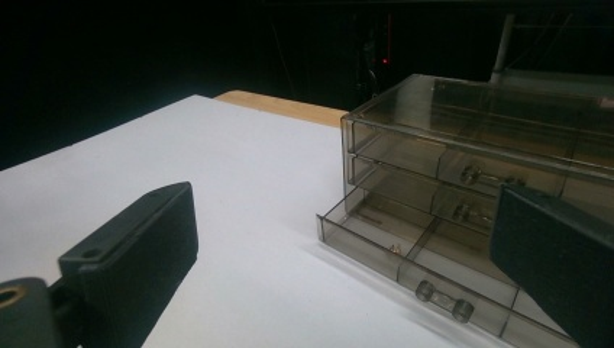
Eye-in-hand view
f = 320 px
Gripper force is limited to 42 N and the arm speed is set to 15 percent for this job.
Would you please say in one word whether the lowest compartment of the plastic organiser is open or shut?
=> Open
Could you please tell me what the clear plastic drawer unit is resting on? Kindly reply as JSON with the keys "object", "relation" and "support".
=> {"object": "clear plastic drawer unit", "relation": "on", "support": "white tabletop"}
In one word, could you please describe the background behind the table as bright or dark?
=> Dark
Depth estimate for pixel [529, 226], please. Give it in m.
=> 0.08 m
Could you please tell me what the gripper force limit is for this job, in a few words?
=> 42 N
